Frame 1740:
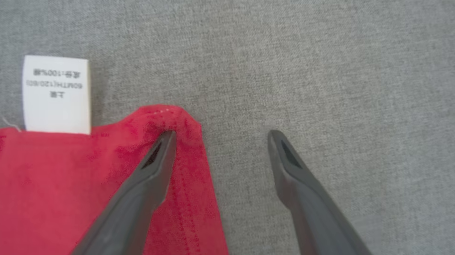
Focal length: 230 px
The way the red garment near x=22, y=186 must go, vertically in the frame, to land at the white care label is up.
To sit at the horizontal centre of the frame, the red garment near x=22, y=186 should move right.
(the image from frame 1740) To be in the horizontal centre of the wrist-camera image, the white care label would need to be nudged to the right.
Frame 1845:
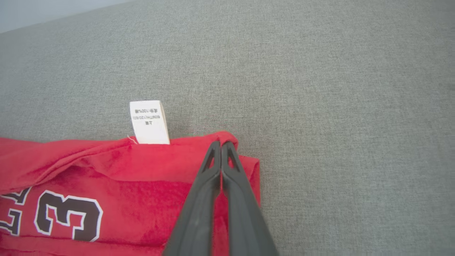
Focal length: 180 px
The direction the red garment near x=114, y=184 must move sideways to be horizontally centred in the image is right.
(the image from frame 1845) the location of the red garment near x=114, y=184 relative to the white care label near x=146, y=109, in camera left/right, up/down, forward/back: 47 mm left, 64 mm down and 38 mm forward
